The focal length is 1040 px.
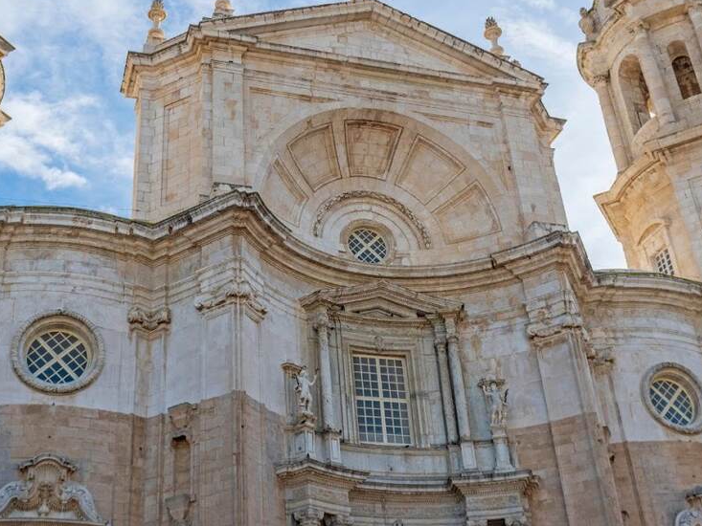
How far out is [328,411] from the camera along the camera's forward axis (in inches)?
927

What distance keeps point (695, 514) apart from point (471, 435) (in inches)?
227

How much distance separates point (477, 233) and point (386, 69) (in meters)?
5.27

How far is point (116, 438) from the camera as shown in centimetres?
2187

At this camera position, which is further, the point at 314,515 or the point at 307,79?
the point at 307,79

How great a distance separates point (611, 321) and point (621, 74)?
1211cm

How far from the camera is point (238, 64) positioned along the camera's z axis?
27.0 m

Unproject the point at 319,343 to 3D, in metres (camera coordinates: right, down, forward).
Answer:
(-0.75, 1.90, 24.51)

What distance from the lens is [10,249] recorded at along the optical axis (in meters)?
23.1

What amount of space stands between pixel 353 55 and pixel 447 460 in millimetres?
11717

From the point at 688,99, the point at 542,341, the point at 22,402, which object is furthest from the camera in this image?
the point at 688,99

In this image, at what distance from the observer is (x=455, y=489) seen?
2350 cm

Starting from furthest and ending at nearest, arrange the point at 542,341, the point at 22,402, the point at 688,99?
the point at 688,99 → the point at 542,341 → the point at 22,402

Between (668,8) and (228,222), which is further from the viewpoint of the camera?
(668,8)

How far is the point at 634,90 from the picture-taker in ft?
121

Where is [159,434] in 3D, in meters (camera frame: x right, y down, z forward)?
(-4.07, 3.65, 22.02)

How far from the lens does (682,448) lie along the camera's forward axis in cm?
2658

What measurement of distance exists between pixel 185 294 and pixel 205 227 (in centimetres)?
158

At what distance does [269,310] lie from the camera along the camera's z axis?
23.8 meters

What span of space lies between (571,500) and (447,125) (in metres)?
11.3

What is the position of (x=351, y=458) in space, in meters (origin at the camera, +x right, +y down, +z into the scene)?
(0.01, 4.44, 23.77)

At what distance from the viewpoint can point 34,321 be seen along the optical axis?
22.6 m

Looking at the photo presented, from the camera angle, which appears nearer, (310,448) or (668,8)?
(310,448)
